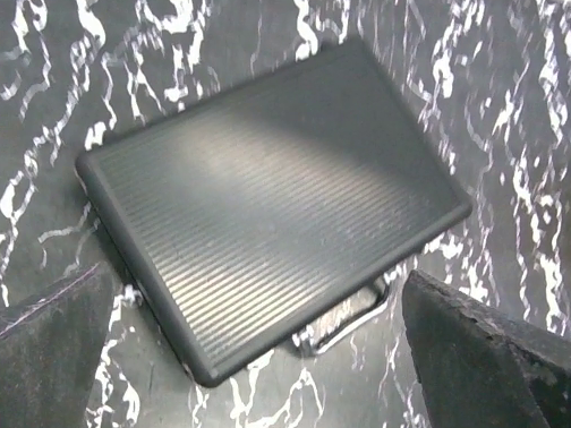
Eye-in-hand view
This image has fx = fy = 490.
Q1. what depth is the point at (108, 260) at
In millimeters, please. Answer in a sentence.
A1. The distance between the lens and the point at (108, 260) is 409 mm.

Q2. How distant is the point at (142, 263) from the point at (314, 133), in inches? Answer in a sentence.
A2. The straight-line distance between the point at (314, 133) and the point at (142, 263) is 7 in.

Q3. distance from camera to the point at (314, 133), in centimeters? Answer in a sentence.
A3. Relative to the camera, the point at (314, 133) sits at a depth of 43 cm.

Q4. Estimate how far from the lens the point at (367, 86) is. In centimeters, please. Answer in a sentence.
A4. The distance from the camera to the point at (367, 86) is 46 cm.

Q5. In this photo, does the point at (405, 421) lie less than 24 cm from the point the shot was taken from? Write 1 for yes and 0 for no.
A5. 0

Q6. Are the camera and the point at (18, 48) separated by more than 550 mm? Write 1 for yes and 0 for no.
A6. 0

